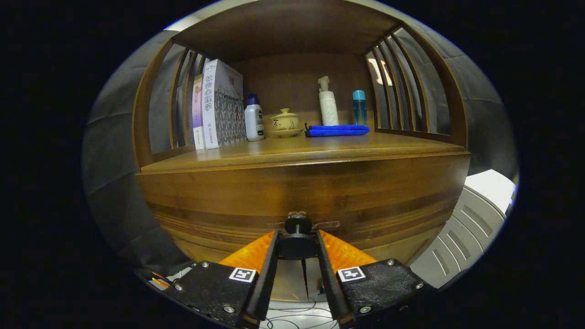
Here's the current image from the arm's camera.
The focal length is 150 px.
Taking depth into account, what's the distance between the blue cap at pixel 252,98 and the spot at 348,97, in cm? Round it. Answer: 31cm.
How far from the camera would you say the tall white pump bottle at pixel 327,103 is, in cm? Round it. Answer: 35cm.
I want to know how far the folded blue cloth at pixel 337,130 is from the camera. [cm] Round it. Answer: 30cm.
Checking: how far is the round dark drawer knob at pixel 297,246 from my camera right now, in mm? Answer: 111mm.
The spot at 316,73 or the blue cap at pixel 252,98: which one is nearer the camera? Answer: The blue cap at pixel 252,98.
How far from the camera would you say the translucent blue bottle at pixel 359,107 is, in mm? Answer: 342mm.
